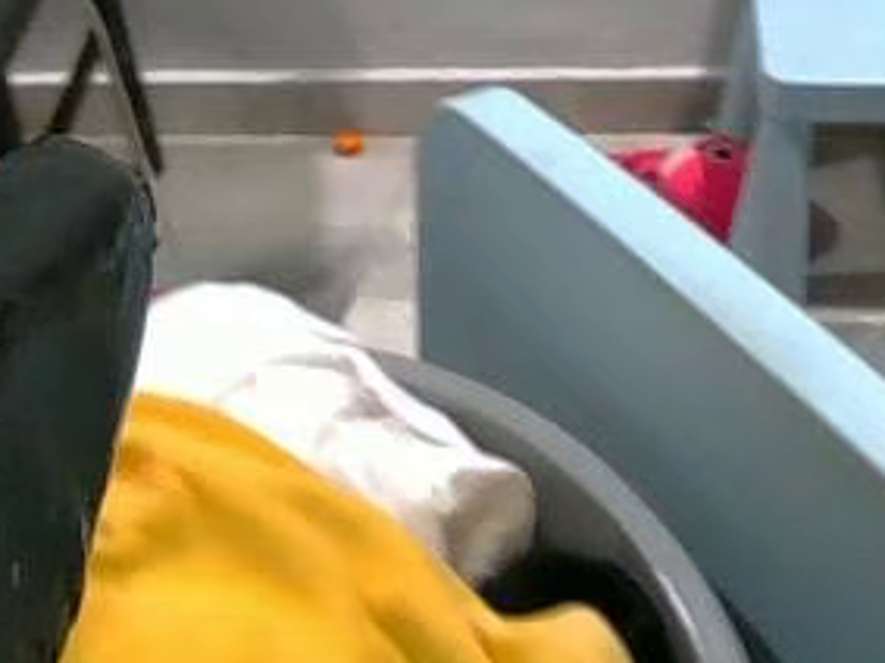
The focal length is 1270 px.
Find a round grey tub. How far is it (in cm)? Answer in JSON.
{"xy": [592, 514], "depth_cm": 41.3}
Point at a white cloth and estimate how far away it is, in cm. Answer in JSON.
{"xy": [239, 351], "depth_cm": 40.5}
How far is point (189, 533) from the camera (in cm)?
28.9
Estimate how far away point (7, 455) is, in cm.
7.1
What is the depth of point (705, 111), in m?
1.509
